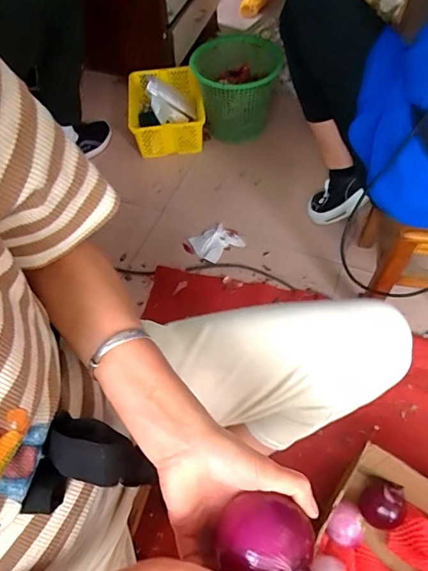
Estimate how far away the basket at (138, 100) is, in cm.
130.9
